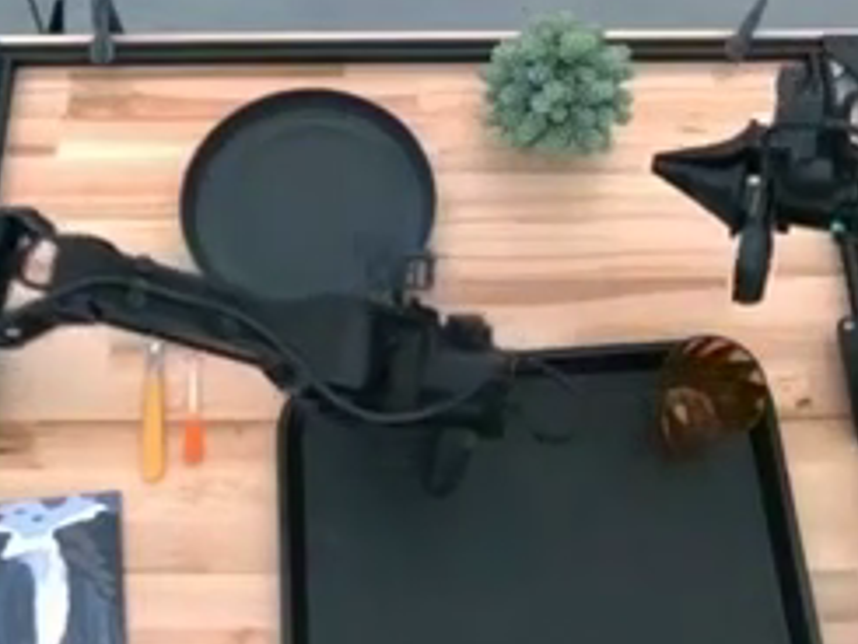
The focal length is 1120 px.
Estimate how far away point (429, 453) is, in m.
0.925
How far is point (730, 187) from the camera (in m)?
0.797
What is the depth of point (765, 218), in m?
0.798
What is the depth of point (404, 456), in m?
0.924
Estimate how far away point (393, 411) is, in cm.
78.2
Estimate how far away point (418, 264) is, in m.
0.902
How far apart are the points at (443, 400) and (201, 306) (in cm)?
18.9
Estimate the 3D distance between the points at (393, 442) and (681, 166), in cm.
32.5
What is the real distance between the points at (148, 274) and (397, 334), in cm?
18.8
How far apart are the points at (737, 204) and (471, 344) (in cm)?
23.2
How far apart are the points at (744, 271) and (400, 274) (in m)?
0.277
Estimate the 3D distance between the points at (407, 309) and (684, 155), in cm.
25.8
